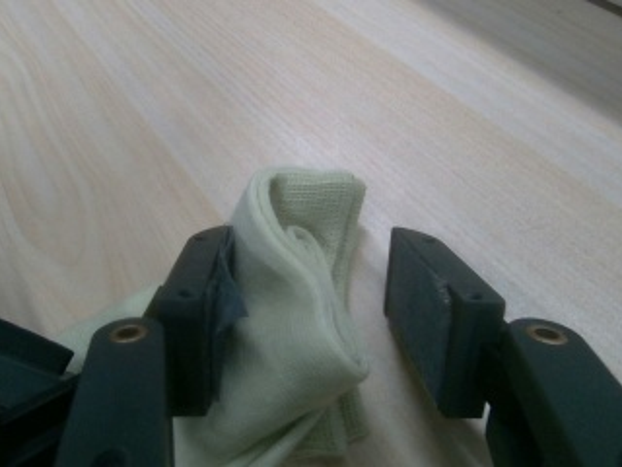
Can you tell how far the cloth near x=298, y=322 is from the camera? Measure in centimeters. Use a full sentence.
Along the camera's viewing axis, the cloth near x=298, y=322 is 7.7cm out.
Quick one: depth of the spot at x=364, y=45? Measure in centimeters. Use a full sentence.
Seen from the camera, the spot at x=364, y=45 lies at a depth of 15.3cm.
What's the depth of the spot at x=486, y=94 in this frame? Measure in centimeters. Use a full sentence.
The estimated depth of the spot at x=486, y=94 from the camera is 13.6cm.
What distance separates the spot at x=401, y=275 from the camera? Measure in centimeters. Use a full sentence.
The range from the camera to the spot at x=401, y=275 is 9.0cm.
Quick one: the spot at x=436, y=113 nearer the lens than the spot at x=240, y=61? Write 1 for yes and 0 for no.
1
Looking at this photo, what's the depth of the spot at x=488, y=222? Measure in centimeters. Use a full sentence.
In camera coordinates, the spot at x=488, y=222 has a depth of 11.9cm.
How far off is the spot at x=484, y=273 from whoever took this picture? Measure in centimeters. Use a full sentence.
The distance between the lens and the spot at x=484, y=273 is 11.4cm.
